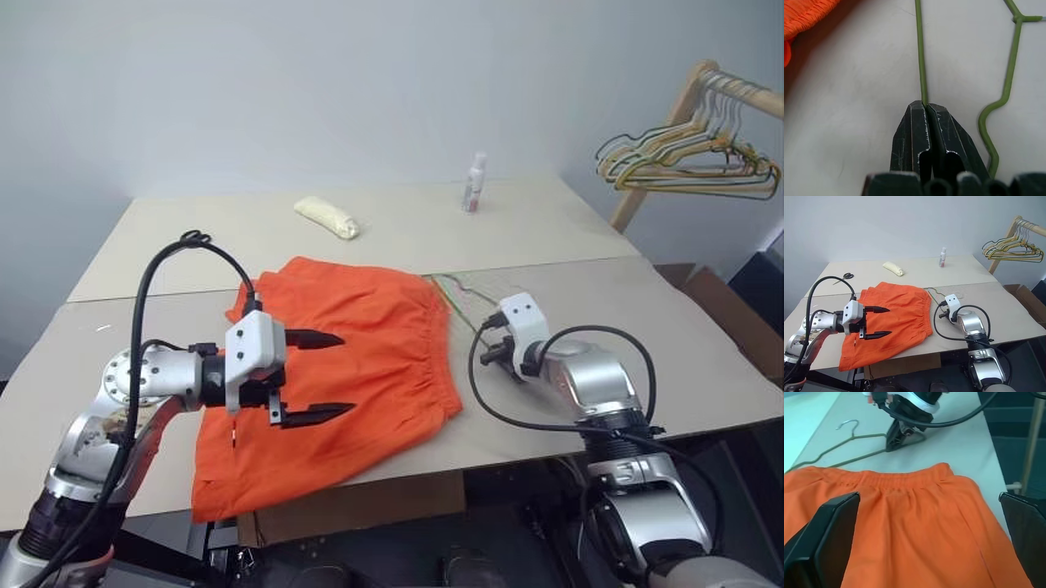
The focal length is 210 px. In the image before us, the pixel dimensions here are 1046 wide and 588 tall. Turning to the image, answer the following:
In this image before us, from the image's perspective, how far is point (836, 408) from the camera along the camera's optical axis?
562 mm

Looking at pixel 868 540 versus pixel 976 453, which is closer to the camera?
pixel 868 540

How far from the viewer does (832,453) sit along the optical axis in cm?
41.0

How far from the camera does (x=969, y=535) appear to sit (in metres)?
0.214

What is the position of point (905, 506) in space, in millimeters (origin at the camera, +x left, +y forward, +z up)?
(12, 262, -20)

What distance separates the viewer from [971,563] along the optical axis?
19.9cm

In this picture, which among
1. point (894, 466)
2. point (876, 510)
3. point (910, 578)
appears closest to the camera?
point (910, 578)

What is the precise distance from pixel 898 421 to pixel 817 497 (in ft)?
0.545

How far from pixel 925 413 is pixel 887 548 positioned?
20.6 centimetres

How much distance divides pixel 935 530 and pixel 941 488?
2.20 inches

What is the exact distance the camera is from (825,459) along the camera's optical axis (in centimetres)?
40.5

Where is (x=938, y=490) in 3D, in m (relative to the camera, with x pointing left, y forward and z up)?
(-0.029, 0.264, 0.000)

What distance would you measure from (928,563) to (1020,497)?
140mm

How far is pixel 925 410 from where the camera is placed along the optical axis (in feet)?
1.009

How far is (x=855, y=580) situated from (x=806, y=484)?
173 mm

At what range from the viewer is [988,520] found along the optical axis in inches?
8.21

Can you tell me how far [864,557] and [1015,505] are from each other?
0.164 meters

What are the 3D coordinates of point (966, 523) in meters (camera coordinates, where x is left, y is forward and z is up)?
(-0.053, 0.220, -0.035)

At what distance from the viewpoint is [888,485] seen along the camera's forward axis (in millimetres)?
297

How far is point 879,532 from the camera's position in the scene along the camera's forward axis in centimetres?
22.9

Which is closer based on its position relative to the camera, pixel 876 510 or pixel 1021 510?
pixel 1021 510

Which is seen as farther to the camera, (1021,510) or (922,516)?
(922,516)

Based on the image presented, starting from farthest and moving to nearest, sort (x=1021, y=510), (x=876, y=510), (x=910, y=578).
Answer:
(x=876, y=510) > (x=910, y=578) > (x=1021, y=510)
